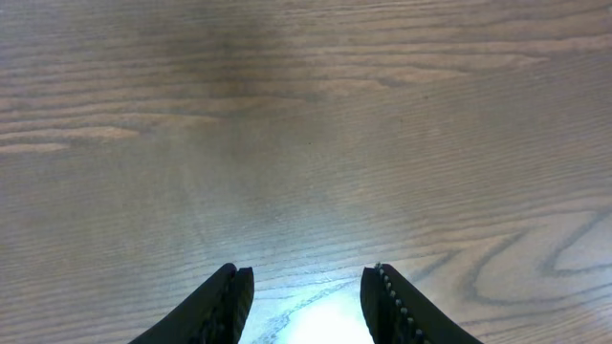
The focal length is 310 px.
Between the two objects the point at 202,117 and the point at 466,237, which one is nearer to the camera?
the point at 202,117

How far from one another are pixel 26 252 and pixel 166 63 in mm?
208

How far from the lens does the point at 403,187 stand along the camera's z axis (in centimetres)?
31.8

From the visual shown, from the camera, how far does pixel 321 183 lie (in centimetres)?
30.7

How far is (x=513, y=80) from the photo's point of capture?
1.135 feet

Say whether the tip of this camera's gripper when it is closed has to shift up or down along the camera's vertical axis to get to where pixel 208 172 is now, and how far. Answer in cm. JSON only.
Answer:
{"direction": "up", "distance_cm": 3.4}

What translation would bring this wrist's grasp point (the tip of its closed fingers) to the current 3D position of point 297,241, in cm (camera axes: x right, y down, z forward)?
(-0.9, 3.3, 20.4)

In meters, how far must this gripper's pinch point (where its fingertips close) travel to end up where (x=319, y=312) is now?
0.226

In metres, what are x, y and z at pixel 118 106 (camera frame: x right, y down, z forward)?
(-0.178, -0.061, 0.288)

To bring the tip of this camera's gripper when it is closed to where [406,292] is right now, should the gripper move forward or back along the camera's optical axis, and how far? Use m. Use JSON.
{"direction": "back", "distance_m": 0.020}

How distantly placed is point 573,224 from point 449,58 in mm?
229

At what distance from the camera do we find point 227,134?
0.980ft

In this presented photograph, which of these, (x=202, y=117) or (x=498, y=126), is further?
(x=498, y=126)

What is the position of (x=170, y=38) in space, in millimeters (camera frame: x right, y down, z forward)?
(-134, -130, 299)

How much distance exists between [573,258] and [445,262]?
0.497ft

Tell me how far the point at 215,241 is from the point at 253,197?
54 millimetres

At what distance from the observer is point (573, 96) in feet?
1.163

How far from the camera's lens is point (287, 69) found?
312mm

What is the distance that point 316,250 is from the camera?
30.1 cm

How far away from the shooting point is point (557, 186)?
0.342 metres

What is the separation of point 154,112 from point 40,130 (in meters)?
0.099

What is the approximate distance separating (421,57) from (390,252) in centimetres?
20.9

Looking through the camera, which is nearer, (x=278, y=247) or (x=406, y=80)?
(x=278, y=247)

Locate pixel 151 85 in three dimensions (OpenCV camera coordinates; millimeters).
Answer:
(-149, -82, 293)

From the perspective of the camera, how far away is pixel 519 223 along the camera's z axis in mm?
332
